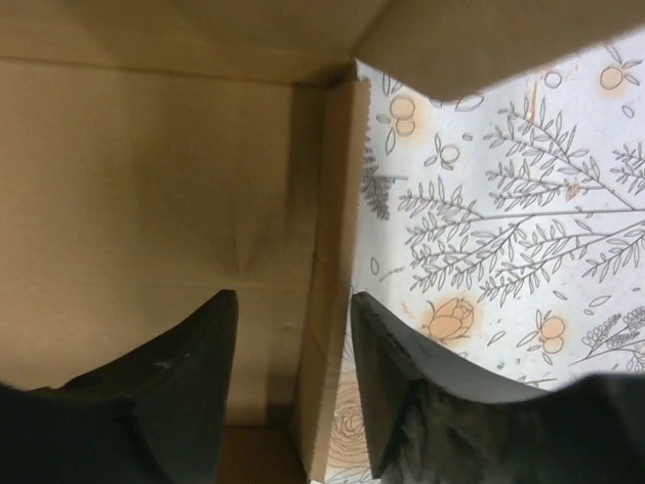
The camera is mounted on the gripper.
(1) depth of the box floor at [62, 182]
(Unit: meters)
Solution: The box floor at [62, 182] sits about 0.14 m away.
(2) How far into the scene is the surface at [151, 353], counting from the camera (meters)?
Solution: It's roughly 0.09 m from the lens.
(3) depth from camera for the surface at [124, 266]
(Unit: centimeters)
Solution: 15 cm from the camera.
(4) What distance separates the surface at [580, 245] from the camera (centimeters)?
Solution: Maybe 18 cm.
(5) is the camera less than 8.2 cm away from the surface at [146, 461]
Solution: Yes.
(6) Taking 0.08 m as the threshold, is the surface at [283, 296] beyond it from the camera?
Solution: Yes.
